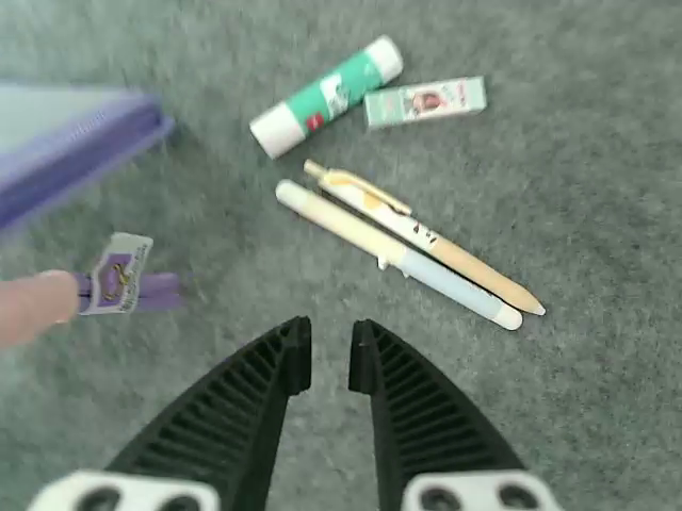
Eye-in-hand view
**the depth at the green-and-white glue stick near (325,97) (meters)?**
~0.242 m

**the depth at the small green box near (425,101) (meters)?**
~0.247 m

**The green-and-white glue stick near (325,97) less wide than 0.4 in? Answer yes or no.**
no

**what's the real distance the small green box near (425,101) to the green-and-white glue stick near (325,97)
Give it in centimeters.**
~5.1 cm

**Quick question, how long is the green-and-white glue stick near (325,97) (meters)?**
~0.086 m

